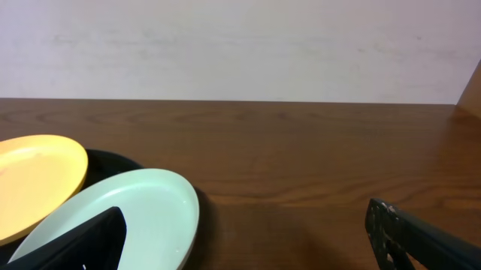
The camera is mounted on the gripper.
How far does the hand have to reach forward to get level with the yellow plate at pixel (43, 160)? No need to be exact. Don't use digits.
twenty-four centimetres
You're trying to reach the yellow plate at pixel (43, 160). Move left or right?
left
